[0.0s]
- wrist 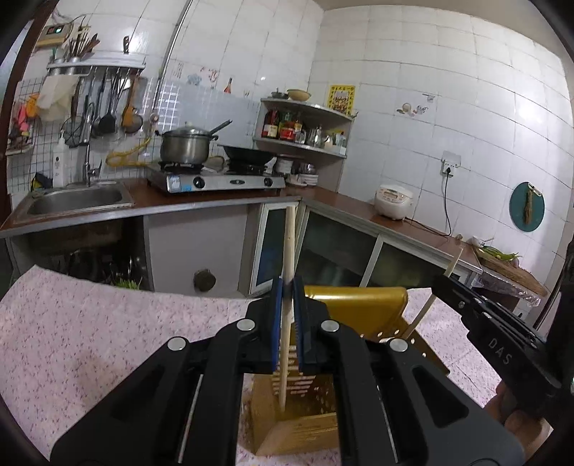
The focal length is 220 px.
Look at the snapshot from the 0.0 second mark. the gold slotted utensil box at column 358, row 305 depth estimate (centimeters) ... 16
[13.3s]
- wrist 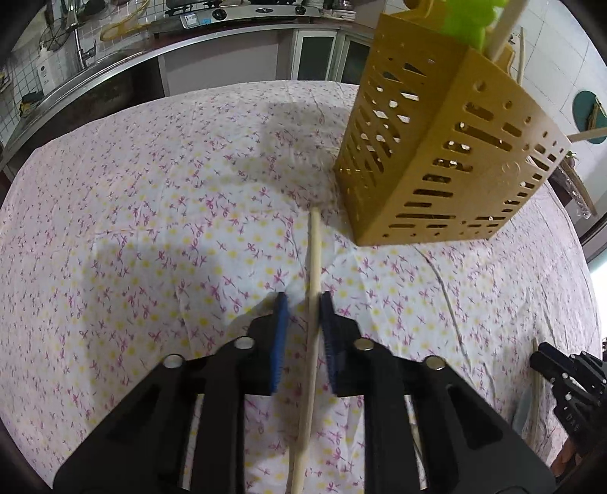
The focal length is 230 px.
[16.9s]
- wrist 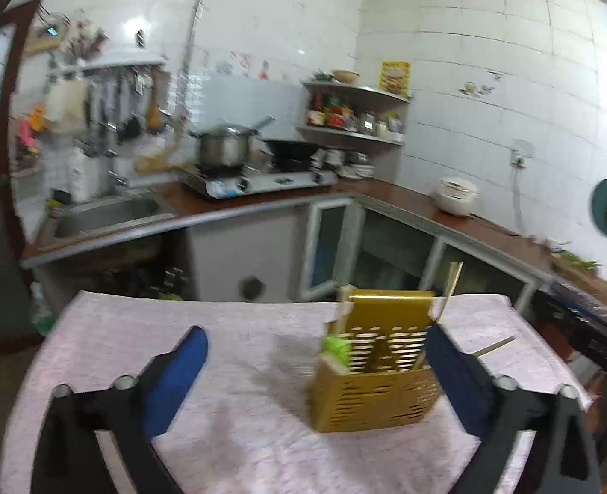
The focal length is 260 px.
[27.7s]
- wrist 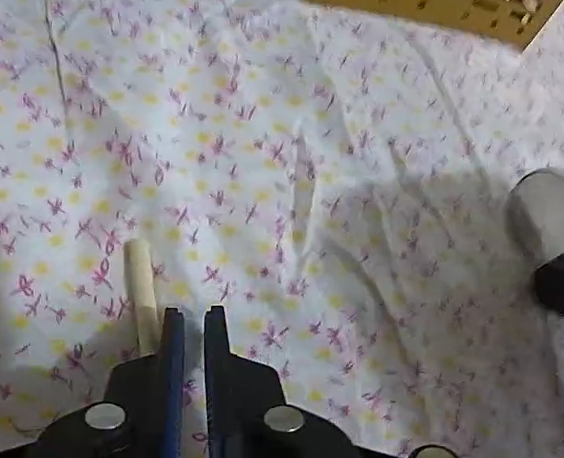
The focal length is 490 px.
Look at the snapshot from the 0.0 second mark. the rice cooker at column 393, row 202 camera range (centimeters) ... 120
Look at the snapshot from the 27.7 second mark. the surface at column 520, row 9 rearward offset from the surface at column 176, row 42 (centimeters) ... 6
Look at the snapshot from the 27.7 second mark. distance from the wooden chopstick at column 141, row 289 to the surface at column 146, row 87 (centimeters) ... 7
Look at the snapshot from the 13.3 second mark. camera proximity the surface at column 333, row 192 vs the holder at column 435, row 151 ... holder at column 435, row 151
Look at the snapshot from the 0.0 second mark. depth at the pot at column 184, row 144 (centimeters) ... 86
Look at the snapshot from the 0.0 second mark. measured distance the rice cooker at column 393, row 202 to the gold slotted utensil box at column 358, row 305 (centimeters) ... 120
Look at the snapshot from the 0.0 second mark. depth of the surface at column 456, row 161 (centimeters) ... 117
